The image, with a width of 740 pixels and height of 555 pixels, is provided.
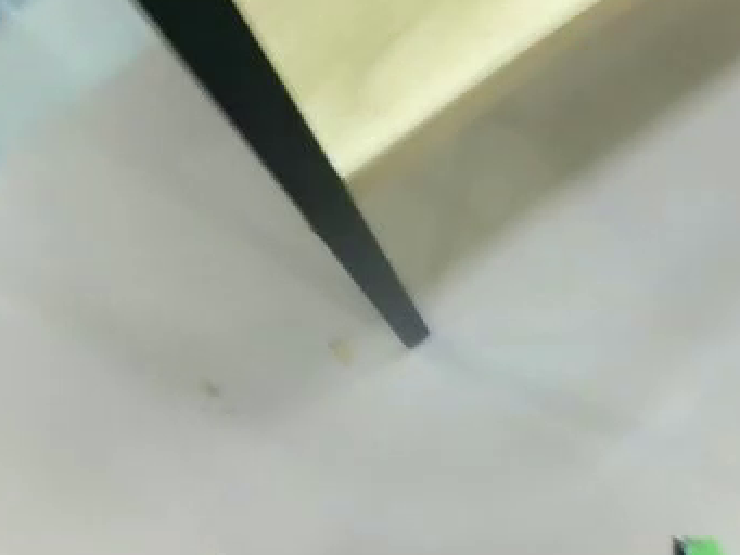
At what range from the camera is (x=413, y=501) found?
306 mm

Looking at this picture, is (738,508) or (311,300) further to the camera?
(311,300)

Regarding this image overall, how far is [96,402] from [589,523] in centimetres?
22.1

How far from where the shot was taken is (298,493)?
1.035 ft

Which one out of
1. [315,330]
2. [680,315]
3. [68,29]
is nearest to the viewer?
[680,315]

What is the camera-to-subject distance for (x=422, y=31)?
0.172 metres

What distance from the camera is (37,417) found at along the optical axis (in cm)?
34.6

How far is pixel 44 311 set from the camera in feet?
1.177

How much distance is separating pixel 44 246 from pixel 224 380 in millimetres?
121

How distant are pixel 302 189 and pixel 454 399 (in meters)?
0.176

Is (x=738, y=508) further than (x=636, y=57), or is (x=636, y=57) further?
(x=636, y=57)

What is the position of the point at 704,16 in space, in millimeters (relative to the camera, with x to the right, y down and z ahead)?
(155, -125, 334)

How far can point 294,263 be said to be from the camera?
0.340 meters

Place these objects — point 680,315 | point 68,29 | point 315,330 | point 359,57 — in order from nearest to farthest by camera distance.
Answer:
1. point 359,57
2. point 680,315
3. point 315,330
4. point 68,29

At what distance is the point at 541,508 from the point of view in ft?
0.972

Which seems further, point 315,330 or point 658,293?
point 315,330

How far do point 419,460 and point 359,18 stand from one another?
190 millimetres

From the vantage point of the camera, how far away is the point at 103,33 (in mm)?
1531

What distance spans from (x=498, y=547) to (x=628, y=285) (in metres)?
0.119

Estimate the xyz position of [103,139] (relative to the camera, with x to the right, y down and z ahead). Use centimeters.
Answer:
(-13.3, -7.0, 37.6)

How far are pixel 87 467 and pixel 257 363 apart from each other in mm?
94

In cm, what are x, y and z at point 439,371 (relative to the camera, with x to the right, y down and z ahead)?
(2.8, 3.8, 31.7)

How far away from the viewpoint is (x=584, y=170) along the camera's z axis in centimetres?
32.6
